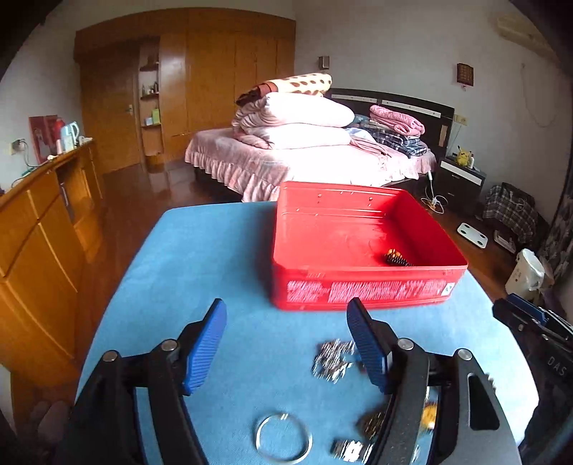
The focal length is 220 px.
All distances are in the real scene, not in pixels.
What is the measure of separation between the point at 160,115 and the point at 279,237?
3.271 metres

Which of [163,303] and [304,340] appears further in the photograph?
[163,303]

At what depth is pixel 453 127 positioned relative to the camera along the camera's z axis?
1595 millimetres

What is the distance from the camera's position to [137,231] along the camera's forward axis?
1.327 meters

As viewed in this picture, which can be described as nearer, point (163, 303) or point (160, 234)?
point (163, 303)

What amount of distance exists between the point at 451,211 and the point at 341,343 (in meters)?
2.173

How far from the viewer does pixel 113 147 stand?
2467 mm

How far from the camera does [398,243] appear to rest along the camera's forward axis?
0.355 metres

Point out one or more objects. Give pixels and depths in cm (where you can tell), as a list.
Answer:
- kettle (72, 132)
- bed (322, 161): 100.0 cm
- low wooden sideboard (43, 222)

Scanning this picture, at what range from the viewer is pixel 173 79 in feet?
6.992

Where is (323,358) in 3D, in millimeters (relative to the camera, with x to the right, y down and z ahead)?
(36, 112, 192)

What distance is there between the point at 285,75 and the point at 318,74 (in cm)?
272.5

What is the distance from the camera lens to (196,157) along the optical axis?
1.836 m

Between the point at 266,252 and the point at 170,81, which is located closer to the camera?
the point at 266,252

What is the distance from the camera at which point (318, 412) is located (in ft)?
0.488

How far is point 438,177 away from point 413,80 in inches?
49.32

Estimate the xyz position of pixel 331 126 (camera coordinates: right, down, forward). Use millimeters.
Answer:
(279, -733, 1222)

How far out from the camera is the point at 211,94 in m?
2.581
